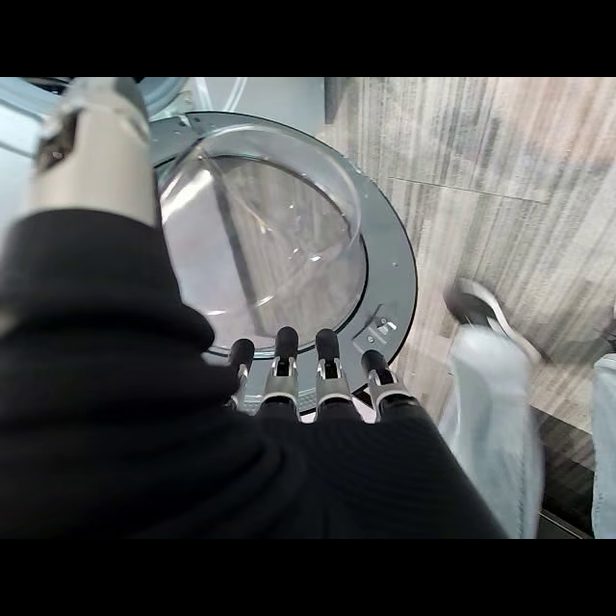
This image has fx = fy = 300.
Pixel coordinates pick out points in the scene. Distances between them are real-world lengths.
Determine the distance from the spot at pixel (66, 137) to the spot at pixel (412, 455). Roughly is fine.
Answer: 122 millimeters.
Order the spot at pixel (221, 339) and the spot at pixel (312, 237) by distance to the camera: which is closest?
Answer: The spot at pixel (221, 339).
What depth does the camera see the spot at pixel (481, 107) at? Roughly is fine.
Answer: 478 millimeters.
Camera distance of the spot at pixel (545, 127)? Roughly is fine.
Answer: 439 millimeters.
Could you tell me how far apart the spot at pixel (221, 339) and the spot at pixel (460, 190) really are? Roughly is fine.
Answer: 516 millimeters.
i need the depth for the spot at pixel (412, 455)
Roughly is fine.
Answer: 62 millimeters.
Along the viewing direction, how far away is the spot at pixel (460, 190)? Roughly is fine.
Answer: 567 millimeters.
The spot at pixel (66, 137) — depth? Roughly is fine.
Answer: 87 millimeters.
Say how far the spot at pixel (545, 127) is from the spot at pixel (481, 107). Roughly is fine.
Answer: 96 millimeters.
